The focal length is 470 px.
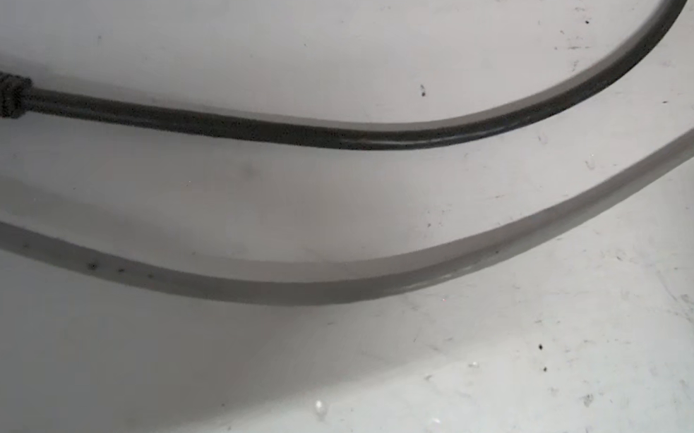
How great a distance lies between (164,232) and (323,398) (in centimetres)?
6.5

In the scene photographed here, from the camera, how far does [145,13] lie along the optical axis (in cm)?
15.4

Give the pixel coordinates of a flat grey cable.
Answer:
(286, 290)

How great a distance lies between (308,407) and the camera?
0.150 m

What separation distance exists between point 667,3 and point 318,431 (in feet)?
0.659

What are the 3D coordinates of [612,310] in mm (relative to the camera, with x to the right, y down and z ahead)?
(98, 33, 161)

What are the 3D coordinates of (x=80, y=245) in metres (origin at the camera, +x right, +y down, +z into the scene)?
(-0.069, 0.007, 0.148)

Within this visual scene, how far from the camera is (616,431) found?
6.22 inches

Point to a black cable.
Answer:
[434,138]

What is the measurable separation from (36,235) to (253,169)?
5.6 cm

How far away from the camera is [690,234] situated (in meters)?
0.165

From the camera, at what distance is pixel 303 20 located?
0.158m

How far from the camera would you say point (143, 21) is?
154mm

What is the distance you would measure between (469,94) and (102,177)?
0.373ft

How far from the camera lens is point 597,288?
0.527ft

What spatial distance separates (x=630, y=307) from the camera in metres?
0.161
